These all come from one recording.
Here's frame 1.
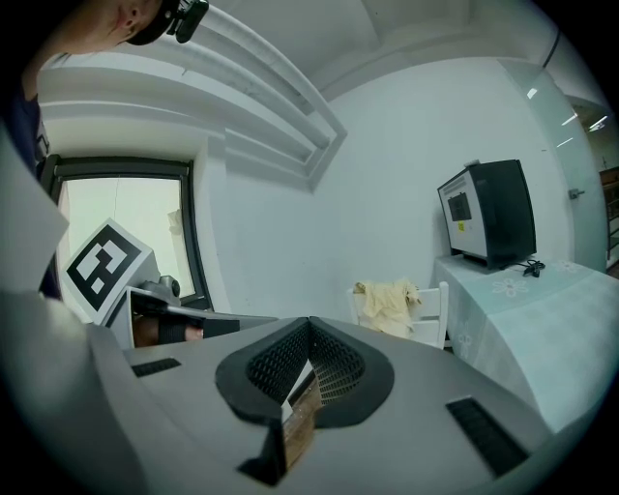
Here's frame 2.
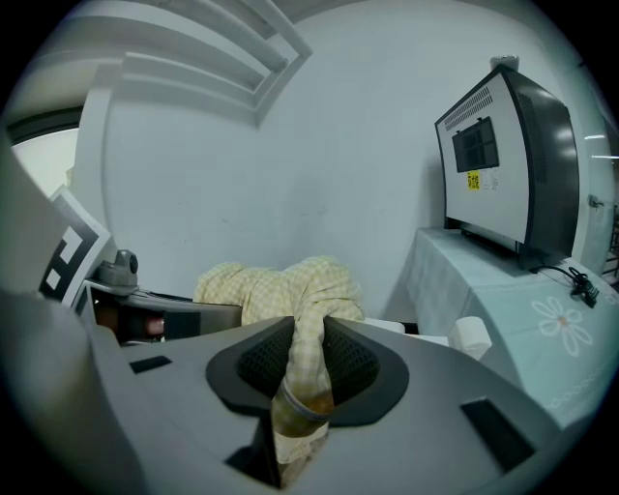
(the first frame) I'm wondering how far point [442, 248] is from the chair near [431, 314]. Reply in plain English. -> roughly 77.5 cm
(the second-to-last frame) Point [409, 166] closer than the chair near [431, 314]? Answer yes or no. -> no
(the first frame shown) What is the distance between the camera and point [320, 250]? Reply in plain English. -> Maybe 134.1 cm.
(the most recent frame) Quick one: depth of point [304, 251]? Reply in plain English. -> It's 100.4 cm away.
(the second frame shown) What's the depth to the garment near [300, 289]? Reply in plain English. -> It's roughly 11.4 cm from the lens.
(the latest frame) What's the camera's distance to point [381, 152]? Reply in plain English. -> Around 61.4 cm.
